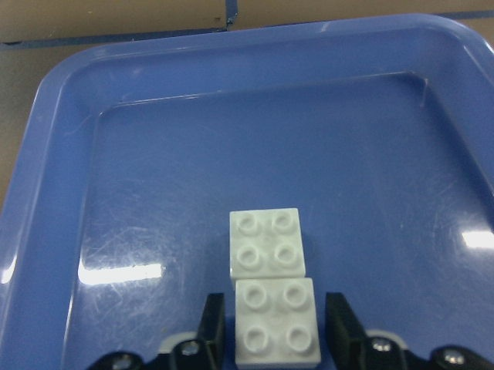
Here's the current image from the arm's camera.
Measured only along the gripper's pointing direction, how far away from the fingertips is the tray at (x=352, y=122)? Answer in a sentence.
The tray at (x=352, y=122) lies ahead of the gripper tips, along the gripper axis, by 72mm.
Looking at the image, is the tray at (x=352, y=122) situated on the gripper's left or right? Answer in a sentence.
With respect to the fingers, the tray at (x=352, y=122) is located on the right.
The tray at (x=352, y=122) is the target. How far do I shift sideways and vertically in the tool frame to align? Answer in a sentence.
To center the tray at (x=352, y=122) on the tool axis, the gripper moves 52mm right and 89mm up.
